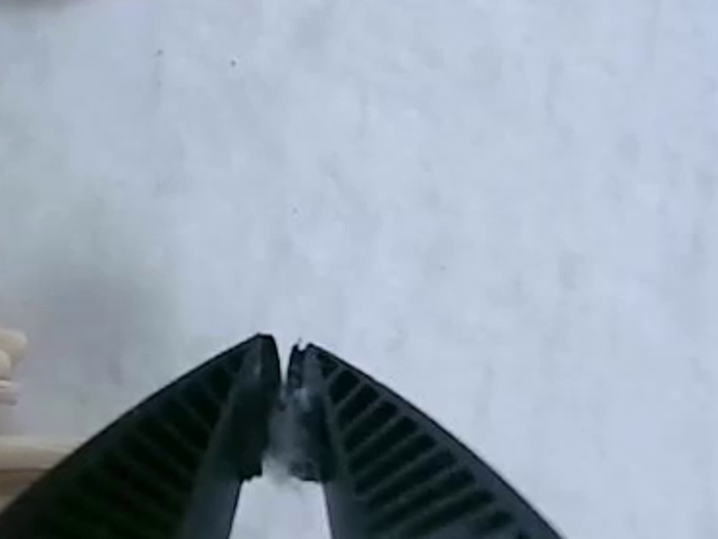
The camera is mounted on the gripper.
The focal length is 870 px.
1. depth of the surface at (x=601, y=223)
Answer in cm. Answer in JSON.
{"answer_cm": 21.9}
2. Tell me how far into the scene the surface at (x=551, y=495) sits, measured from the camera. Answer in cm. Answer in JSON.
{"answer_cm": 19.4}
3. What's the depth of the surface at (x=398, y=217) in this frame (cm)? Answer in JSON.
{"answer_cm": 19.9}
